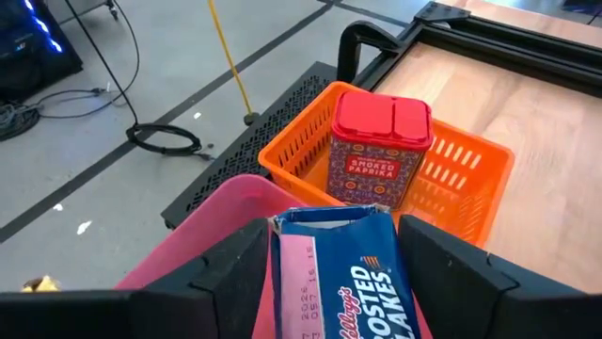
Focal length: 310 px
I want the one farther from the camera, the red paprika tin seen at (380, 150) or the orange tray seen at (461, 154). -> The orange tray is further away.
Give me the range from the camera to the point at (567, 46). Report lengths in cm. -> Somewhere near 36.5 cm.
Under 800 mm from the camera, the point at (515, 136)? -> yes
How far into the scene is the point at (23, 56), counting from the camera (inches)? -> That's 61.7 in.
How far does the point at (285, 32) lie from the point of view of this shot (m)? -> Maybe 2.033 m.
